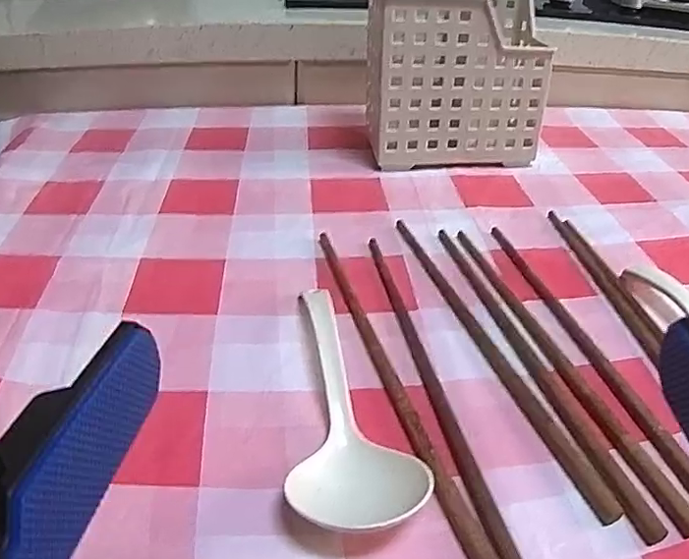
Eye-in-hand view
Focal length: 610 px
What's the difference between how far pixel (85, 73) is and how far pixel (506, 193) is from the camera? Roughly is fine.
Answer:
Approx. 0.11 metres.
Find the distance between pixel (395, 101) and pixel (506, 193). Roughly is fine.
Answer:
Approx. 0.11 metres.
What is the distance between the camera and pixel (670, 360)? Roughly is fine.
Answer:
Approx. 0.10 metres.
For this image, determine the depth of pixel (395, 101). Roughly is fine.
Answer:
Approx. 0.46 metres.
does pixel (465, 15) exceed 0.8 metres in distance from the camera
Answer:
Nope.
